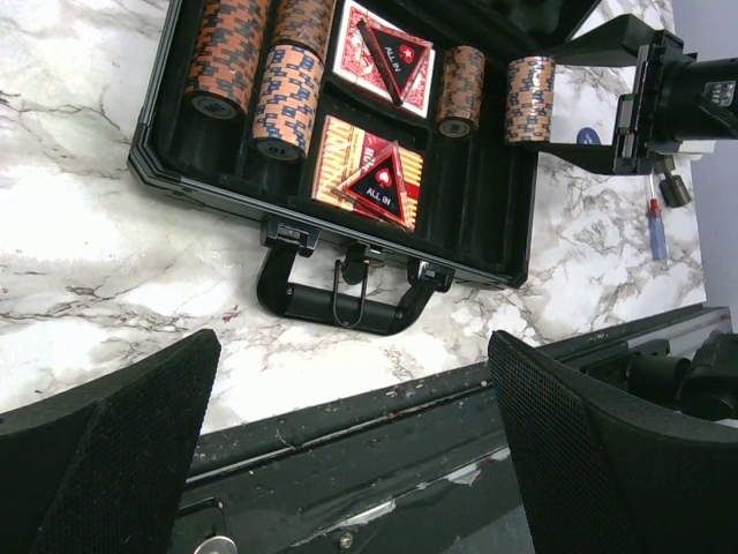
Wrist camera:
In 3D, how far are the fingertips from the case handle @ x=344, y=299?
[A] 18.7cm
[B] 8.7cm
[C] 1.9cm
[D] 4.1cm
[A] 18.7cm
